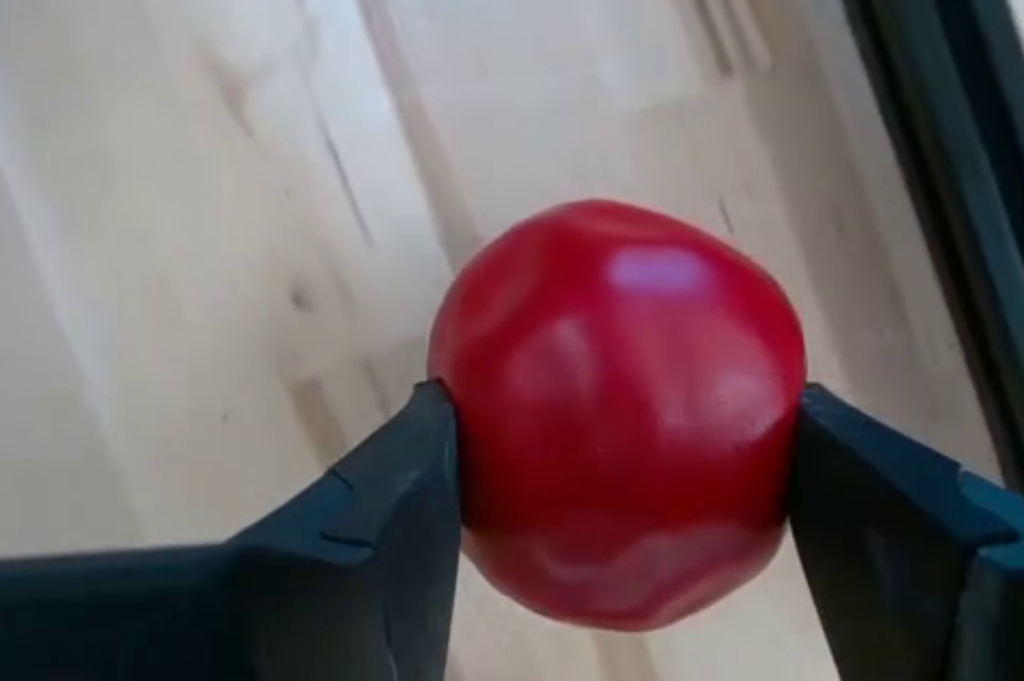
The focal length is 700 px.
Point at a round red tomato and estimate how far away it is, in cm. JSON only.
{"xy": [618, 356], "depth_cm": 9.0}
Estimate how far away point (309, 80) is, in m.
0.148
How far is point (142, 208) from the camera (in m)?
0.151
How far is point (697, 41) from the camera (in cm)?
14.5
